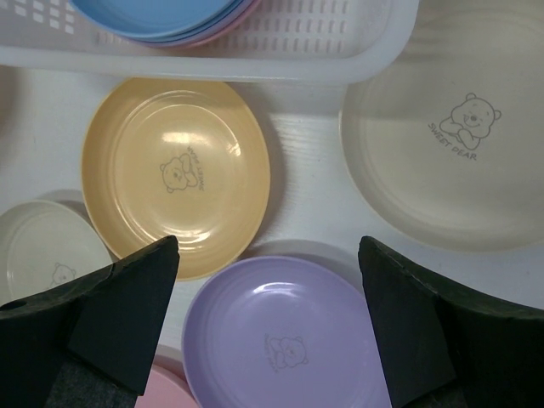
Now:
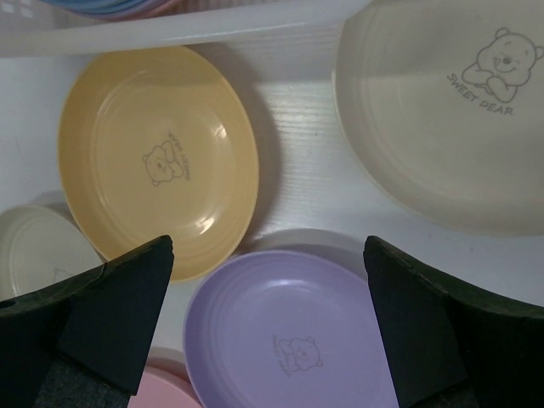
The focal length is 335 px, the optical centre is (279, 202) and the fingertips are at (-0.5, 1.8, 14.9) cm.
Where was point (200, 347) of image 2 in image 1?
[197, 345]
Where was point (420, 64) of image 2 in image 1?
[408, 112]
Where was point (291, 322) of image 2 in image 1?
[283, 322]
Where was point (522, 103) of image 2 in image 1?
[483, 151]
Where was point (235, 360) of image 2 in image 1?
[228, 358]
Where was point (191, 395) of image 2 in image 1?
[187, 392]
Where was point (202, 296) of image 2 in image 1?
[204, 295]
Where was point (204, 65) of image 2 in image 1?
[229, 93]
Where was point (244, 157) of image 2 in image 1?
[255, 174]
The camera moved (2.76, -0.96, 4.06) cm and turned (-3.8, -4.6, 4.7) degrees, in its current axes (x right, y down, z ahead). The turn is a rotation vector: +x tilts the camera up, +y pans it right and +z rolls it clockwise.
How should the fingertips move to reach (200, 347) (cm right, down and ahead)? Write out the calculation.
Match in image 1: (197, 345)
Lens distortion: small
Corrected for the turn = (197, 345) rotated by (3.8, 4.6, -4.7) degrees = (237, 322)
Disparity in x = 237 - 200 = 37 px
Pixels from centre = 237 - 279 = -42 px
Depth = (focal length · move right - pixels from centre · move ahead) / disparity = (335 · 2.76 - (-42) · 4.06) / 37 = (924.6 - (-170.52)) / 37 = 1095.12 / 37 = 29.6 cm
Right of the camera = (x - centre x) · depth / focal length = (200 - 279) · 29.6 / 335 = -7.0 cm
Down from the camera = (y - centre y) · depth / focal length = (347 - 202) · 29.6 / 335 = 12.8 cm
Offset = (right, down, depth) - fingertips = (-7.0, 12.8, 29.6) - (-0.5, 1.8, 14.9) = (-6.5, 11.0, 14.7) cm
Is that point where the fingertips would close? no
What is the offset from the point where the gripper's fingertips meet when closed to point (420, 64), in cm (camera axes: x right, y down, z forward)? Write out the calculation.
Match in image 1: (408, 112)
Lens distortion: small
Corrected for the turn = (408, 112) rotated by (3.8, 4.6, -4.7) degrees = (434, 72)
Disparity in x = 434 - 420 = 14 px
Pixels from centre = 434 - 279 = 155 px
Depth = (focal length · move right - pixels from centre · move ahead) / disparity = (335 · 2.76 - 155 · 4.06) / 14 = (924.6 - 629.3) / 14 = 295.3 / 14 = 21.1 cm
Right of the camera ≈ 9.0 cm
Down from the camera ≈ -8.8 cm
Offset = (right, down, depth) - fingertips = (9.0, -8.8, 21.1) - (-0.5, 1.8, 14.9) = (9.5, -10.6, 6.2) cm
Is that point where the fingertips would close? no
